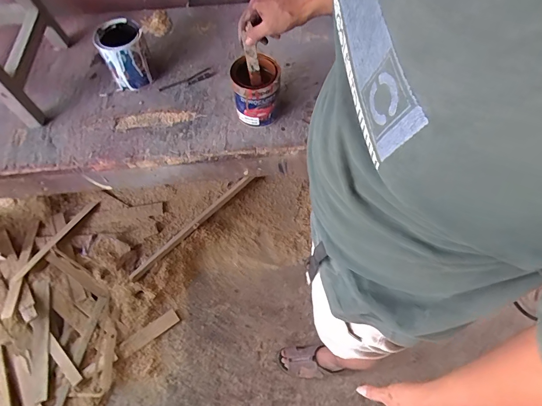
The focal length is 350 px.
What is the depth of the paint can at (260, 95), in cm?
78.4
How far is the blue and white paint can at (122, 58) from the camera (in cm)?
85.4
